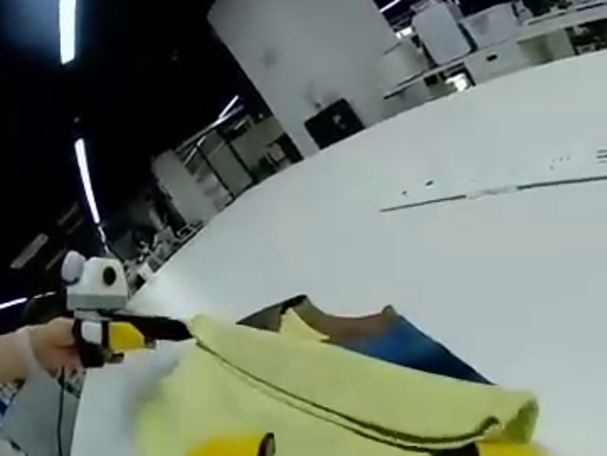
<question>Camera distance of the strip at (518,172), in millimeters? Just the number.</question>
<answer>288</answer>
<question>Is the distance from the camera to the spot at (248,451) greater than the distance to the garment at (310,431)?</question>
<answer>No</answer>
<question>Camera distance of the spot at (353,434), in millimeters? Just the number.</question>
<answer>148</answer>
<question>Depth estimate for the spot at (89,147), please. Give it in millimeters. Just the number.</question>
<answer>4195</answer>
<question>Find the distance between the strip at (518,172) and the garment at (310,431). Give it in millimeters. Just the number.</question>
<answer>285</answer>
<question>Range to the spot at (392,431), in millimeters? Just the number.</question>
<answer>132</answer>
